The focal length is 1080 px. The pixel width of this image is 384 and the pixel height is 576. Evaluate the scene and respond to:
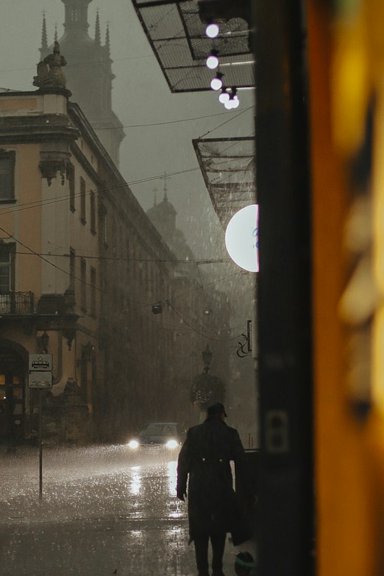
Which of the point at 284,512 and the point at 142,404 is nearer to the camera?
the point at 284,512

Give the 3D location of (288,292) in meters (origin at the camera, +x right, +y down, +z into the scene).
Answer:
(0.21, 0.01, 2.32)

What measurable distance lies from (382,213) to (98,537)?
12.0 m

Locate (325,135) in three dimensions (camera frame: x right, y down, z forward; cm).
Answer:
(24, -28, 199)

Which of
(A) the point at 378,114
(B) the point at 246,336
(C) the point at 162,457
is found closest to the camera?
(A) the point at 378,114

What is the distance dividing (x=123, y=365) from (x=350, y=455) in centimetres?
5729

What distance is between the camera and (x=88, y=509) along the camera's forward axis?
16950mm

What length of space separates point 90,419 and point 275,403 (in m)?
45.0

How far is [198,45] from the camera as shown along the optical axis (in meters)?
9.61

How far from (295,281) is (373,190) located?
72 cm

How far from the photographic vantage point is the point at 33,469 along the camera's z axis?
95.9ft

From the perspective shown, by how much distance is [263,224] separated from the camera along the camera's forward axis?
2.39 metres

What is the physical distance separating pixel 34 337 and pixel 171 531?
30.3 metres

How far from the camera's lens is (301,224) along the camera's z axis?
7.73 ft

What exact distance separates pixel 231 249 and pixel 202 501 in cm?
283

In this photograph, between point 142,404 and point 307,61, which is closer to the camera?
point 307,61

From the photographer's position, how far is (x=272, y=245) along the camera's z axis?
2369 mm

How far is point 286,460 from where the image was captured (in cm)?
223

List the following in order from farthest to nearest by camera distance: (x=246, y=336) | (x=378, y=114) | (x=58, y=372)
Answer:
(x=58, y=372)
(x=246, y=336)
(x=378, y=114)

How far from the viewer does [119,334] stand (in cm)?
5746

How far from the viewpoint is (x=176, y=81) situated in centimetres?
1093

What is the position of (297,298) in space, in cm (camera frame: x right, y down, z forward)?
(22, 2, 231)

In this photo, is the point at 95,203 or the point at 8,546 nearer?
the point at 8,546
